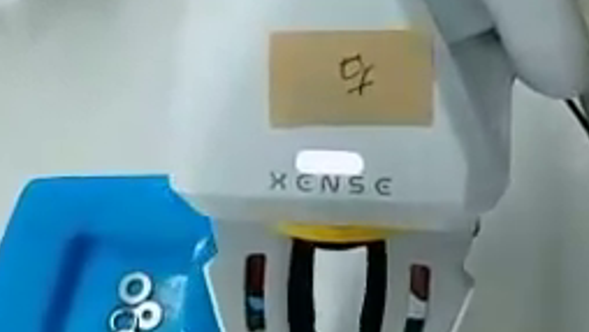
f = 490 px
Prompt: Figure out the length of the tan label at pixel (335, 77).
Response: about 2.5 centimeters

